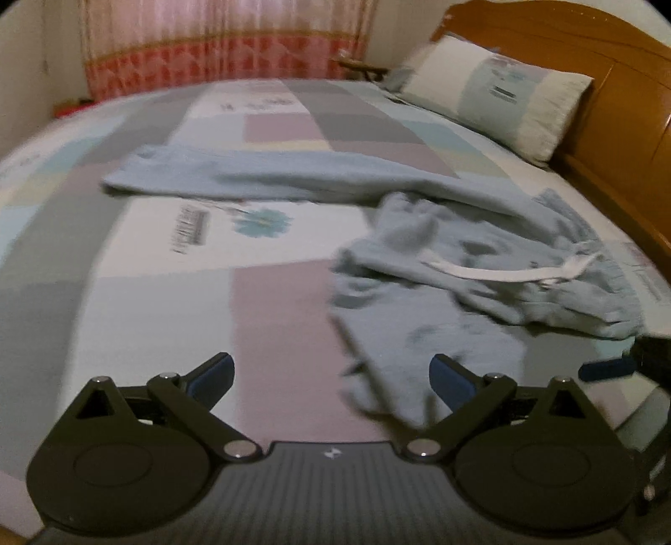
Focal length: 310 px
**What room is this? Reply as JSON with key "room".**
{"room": "bedroom"}

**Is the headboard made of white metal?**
No, the headboard is brown and looks like wood.

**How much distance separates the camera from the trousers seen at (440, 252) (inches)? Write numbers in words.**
fourteen inches

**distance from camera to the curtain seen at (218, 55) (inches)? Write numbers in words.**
sixty-seven inches

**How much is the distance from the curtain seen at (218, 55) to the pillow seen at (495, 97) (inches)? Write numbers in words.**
seventy-seven inches

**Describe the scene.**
A grey-blue garment lies crumpled across a bed with a patchwork-style checked cover. A pillow rests against a brown headboard on the right, and a red patterned curtain hangs at the back. A black gripper with dark blue pads is in the foreground.

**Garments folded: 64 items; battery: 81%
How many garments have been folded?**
64 items

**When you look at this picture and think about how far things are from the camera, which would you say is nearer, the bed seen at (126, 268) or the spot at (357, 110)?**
the bed seen at (126, 268)

